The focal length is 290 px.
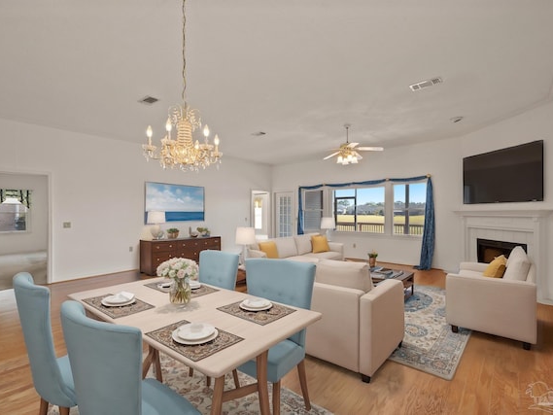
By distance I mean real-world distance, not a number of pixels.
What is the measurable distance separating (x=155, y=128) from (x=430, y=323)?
203 inches

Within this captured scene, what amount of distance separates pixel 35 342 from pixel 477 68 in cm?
439

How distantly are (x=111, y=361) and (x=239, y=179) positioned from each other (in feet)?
25.1

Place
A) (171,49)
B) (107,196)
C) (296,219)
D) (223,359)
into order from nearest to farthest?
(223,359) < (171,49) < (107,196) < (296,219)

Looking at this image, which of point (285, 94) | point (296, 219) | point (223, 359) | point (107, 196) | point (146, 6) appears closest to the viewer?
point (223, 359)

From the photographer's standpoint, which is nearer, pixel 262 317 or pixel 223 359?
pixel 223 359

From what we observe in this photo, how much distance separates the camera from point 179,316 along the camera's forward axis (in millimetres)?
1695

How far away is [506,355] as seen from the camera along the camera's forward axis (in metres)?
2.77

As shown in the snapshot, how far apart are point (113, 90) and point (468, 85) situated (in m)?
4.43

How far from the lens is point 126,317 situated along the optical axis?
1.65 meters

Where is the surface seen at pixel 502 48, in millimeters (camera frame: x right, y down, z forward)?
(2161, -1524, 2816)

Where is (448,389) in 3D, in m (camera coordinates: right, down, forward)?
(1.31, 1.38, 2.23)

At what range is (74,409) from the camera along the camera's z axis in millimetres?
1973

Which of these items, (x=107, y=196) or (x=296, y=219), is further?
(x=296, y=219)

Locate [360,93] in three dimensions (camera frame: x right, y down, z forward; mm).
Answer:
(1081, -1478, 3778)

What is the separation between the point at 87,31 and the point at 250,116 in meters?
2.49

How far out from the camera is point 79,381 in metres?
1.07

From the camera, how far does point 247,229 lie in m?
4.46

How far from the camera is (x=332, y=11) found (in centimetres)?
225

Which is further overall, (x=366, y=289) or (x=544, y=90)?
(x=544, y=90)

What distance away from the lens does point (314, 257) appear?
5.85 metres

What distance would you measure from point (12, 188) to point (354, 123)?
9.85 metres

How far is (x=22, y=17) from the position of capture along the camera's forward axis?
225 centimetres
